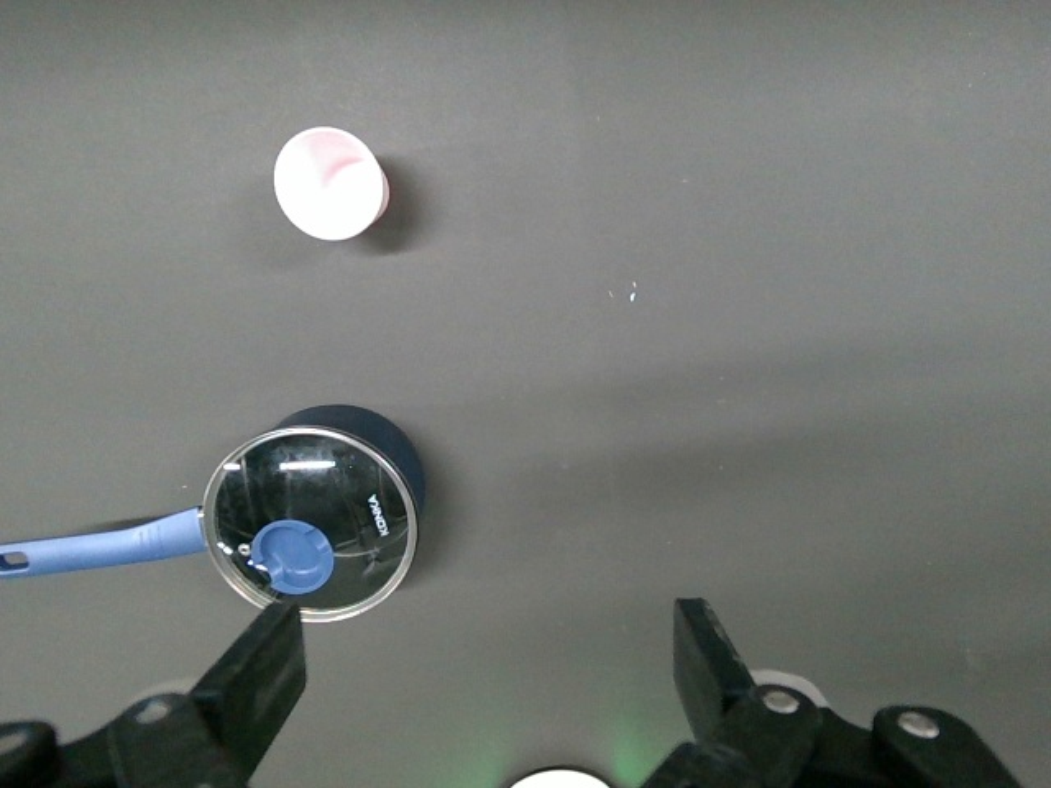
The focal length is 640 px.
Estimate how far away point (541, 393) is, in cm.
57.5
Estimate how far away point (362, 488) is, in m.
0.496
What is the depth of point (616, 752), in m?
0.674
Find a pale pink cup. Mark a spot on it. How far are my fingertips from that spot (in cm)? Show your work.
Where the fingertips would meet: pixel (490, 641), depth ≈ 16.4 cm
Pale pink cup: pixel (327, 181), depth ≈ 50.8 cm
Forward = object depth - fingertip depth = 50.8 - 16.4 = 34.4 cm
Right of the fingertips ≈ -15.3 cm
Down from the fingertips ≈ -23.9 cm
Total distance = √(forward² + right² + down²) = √(34.4² + (-15.3)² + (-23.9)²) = 44.6 cm
